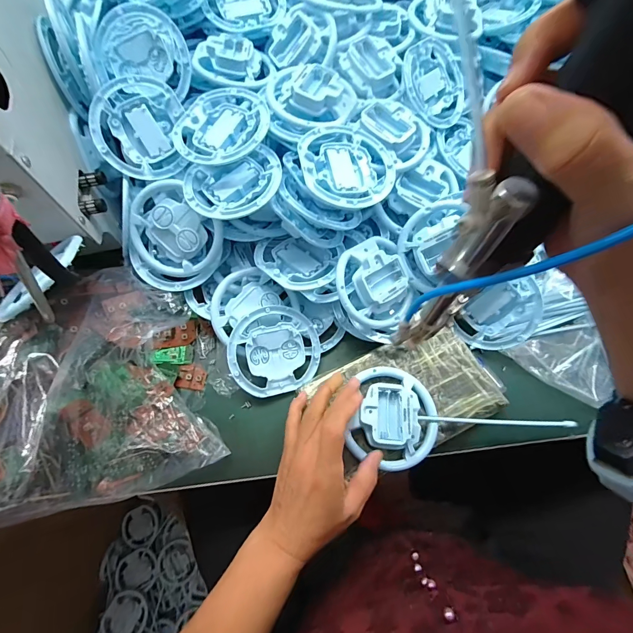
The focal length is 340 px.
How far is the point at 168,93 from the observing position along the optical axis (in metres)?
0.381

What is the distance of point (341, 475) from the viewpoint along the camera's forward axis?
0.294m

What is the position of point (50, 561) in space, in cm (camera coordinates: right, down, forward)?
(-55.7, 51.2, 72.0)

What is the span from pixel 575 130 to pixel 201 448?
38.1 centimetres

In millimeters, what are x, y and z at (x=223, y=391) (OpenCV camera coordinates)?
(-110, 88, 405)

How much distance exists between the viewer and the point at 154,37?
371mm

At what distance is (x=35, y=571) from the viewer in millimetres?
682

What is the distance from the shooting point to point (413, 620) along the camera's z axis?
212 millimetres

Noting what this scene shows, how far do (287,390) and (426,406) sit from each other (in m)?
0.157

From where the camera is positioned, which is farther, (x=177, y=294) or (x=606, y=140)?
(x=177, y=294)

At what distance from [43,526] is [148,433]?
0.623m

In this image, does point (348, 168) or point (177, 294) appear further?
point (177, 294)

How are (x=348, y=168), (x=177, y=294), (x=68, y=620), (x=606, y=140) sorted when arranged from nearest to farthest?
(x=606, y=140)
(x=348, y=168)
(x=177, y=294)
(x=68, y=620)

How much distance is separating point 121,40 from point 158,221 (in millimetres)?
197

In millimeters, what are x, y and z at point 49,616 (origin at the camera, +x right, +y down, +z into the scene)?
(-546, 612, 703)

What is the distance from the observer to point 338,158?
370mm

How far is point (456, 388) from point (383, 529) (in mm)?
214

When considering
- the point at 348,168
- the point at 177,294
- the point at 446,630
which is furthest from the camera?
the point at 177,294

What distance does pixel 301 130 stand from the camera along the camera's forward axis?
38.1cm

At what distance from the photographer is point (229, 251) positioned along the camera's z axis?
0.440 m

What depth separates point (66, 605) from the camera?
74.6 cm

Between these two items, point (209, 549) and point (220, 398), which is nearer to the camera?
point (220, 398)

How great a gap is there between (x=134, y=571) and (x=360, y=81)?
119.1 centimetres
